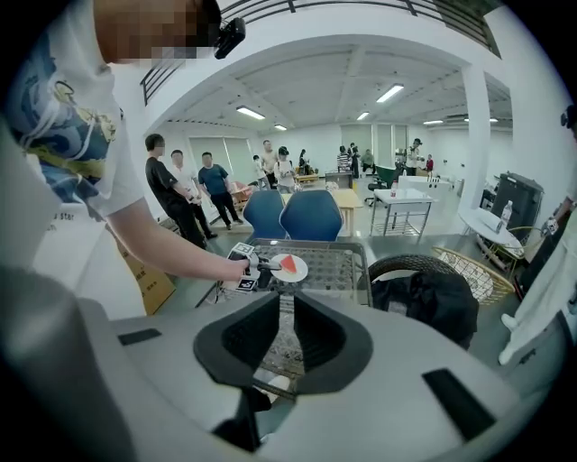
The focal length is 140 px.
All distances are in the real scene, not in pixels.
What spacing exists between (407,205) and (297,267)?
1.670 meters

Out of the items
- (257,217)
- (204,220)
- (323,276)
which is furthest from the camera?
(204,220)

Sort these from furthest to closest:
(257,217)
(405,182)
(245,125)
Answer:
(245,125) → (405,182) → (257,217)

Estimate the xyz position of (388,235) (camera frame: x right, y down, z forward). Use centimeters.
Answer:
(141.5, 10.8, 166.7)

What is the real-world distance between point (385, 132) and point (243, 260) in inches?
277.71

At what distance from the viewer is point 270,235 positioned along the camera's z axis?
122.4 centimetres

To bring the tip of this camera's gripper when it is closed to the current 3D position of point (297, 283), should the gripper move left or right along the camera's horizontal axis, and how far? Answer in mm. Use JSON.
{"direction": "right", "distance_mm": 42}

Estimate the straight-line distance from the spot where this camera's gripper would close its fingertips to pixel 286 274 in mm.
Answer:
407

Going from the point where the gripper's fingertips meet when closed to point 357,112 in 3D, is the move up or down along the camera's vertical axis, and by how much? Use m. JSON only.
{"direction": "up", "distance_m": 4.005}

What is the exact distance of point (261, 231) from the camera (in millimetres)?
1251

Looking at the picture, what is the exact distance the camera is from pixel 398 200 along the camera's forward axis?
1305 mm

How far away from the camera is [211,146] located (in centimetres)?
341.9

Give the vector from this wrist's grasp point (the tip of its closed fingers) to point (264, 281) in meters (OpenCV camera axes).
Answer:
(-0.072, 0.132, 0.340)

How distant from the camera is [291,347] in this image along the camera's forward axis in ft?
0.966

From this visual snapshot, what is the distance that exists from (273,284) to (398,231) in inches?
82.23

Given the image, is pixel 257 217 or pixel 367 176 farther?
pixel 367 176

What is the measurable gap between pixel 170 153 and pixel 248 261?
3523mm

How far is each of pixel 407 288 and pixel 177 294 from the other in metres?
2.036

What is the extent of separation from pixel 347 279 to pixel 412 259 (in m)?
0.350

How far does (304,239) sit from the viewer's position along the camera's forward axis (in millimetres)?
994

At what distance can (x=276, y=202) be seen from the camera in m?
1.123

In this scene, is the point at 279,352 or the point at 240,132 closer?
the point at 279,352

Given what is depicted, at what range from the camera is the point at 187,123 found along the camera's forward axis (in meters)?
2.451

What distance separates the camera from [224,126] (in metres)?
3.684

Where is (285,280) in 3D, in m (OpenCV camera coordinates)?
(-0.009, 0.193, 0.478)

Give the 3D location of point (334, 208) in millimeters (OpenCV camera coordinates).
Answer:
(305, -120, 849)

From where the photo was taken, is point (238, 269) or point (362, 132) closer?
point (238, 269)
